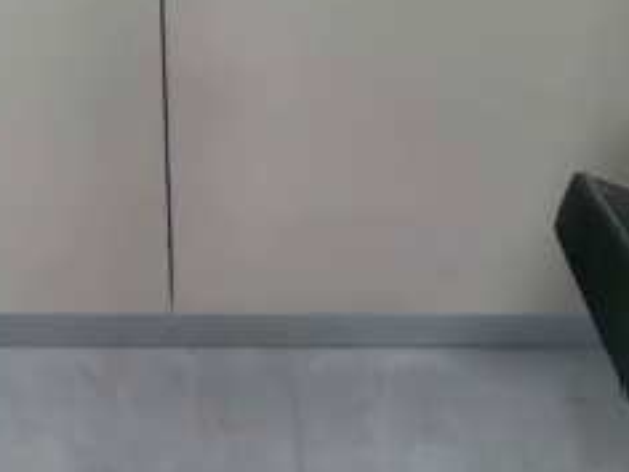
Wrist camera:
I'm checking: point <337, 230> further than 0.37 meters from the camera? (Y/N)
Y
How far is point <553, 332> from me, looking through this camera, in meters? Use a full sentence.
The camera sees point <553, 332> at a depth of 1.005 meters.
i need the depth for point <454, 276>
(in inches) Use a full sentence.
Relative to the camera, point <454, 276> sits at a depth of 33.4 inches.
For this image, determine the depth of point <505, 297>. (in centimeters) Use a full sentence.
From where the picture was taken, point <505, 297> is about 87.4 centimeters away.
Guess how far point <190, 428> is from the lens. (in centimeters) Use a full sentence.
Measured from the camera, point <190, 428> is 90.8 centimeters away.
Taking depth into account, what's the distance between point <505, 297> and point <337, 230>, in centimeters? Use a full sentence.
Point <505, 297> and point <337, 230> sit about 19.0 centimeters from each other.
